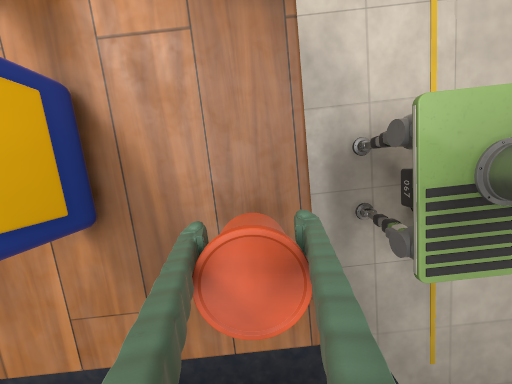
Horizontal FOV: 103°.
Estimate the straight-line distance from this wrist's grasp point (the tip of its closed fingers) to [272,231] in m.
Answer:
0.08

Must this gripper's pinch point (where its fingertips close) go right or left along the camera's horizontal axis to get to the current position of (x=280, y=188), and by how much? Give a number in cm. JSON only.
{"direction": "right", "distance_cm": 4.5}

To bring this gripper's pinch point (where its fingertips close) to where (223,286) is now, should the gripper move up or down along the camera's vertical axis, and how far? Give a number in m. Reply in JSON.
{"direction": "down", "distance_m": 0.026}

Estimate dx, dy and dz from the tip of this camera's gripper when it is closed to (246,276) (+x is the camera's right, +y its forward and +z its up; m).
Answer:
(-0.002, -0.072, -0.018)

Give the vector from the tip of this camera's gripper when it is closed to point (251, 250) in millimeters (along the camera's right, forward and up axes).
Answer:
(2, -75, 3)

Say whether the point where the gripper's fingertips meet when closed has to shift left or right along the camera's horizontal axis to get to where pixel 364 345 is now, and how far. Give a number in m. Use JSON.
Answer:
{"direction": "right", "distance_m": 0.041}

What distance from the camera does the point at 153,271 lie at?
347 mm

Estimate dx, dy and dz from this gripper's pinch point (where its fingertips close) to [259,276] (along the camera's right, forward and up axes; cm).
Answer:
(0.8, -7.2, -1.8)

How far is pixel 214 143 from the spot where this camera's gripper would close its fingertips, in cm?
16.6

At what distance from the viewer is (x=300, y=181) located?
33.0 centimetres

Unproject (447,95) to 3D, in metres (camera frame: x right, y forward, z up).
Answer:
(0.537, 0.569, 0.271)

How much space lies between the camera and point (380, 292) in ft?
3.95

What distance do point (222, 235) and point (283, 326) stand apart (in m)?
0.09

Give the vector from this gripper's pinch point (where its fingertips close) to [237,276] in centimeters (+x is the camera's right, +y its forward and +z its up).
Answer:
(-0.9, -7.2, -1.8)

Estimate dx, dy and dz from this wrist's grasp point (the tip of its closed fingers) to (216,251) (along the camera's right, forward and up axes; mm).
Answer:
(-25, -75, 2)

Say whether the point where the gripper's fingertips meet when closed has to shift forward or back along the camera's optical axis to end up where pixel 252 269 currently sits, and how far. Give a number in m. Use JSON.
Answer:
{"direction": "back", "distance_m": 0.073}

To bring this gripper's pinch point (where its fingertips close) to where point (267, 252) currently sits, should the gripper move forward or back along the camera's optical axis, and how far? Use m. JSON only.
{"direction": "back", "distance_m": 0.075}

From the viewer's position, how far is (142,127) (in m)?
0.32

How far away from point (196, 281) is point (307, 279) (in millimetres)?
85

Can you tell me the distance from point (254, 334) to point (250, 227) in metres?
0.09
